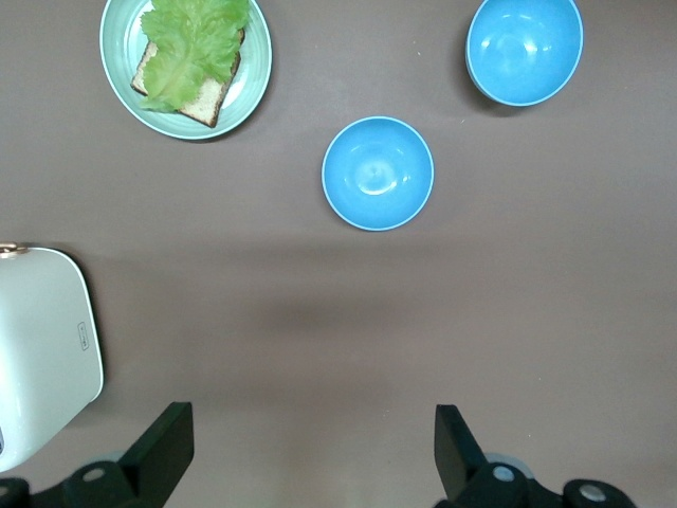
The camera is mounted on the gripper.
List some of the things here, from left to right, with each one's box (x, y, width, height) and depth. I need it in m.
- white toaster: [0, 243, 104, 229], 0.471 m
- light green plate: [99, 0, 173, 140], 0.484 m
- bread slice: [131, 29, 113, 99], 0.502 m
- green lettuce leaf: [141, 0, 108, 111], 0.473 m
- blue bowl: [322, 116, 112, 115], 0.530 m
- blue bowl: [465, 0, 119, 106], 0.510 m

